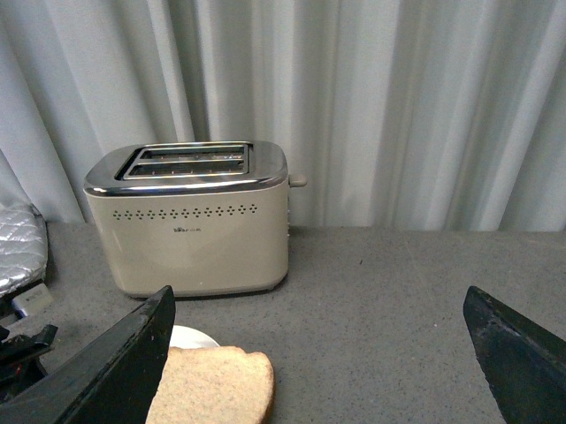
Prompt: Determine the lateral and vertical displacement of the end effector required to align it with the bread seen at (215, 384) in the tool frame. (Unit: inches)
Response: 3.1 inches to the left / 10.1 inches down

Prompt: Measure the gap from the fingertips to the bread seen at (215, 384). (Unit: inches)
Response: ~12.0 inches

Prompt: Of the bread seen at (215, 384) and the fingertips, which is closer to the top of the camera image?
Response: The fingertips

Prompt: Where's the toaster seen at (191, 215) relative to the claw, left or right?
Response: Left

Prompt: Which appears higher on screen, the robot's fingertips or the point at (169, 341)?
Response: The robot's fingertips

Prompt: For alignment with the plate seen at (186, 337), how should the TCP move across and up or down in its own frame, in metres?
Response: 0.128 metres to the left / 0.274 metres down

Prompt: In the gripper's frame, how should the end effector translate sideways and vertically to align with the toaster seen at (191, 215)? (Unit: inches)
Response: 4.7 inches to the left / 5.5 inches down

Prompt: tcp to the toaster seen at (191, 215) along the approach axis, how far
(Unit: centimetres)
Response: ~28.9 centimetres

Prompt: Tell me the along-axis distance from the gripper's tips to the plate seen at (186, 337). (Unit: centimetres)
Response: ~22.1 centimetres

